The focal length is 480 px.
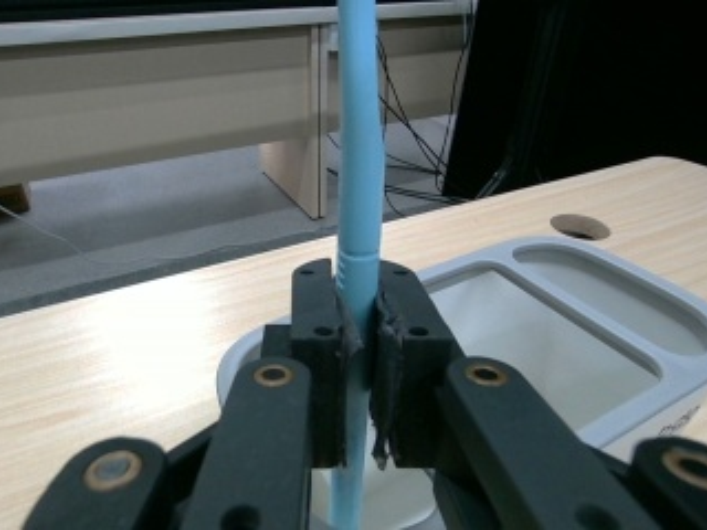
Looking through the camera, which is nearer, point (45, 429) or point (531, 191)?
point (45, 429)

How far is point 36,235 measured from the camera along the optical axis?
1.670m

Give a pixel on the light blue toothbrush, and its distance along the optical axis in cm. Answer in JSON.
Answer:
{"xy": [356, 144], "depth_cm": 8.3}

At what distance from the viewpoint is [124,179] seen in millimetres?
2105

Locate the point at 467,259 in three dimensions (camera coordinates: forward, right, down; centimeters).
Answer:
(18.1, 4.1, -0.2)

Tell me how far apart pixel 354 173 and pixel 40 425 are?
24.6cm

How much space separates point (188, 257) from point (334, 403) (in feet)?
5.269

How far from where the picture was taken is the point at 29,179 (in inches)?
48.88

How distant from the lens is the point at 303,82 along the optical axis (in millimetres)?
1516

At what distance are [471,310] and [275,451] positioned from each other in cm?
14.5

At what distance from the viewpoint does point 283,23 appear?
134.0 centimetres

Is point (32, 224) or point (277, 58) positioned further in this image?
point (32, 224)

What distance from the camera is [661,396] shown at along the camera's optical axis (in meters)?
0.129

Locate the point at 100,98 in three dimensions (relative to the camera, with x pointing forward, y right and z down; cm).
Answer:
(122.2, -67.7, -44.7)

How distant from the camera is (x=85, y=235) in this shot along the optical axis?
1686 mm

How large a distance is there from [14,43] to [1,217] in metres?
1.045

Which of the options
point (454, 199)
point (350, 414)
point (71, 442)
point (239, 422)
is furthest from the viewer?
point (454, 199)

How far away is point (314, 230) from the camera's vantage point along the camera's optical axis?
1.775 meters
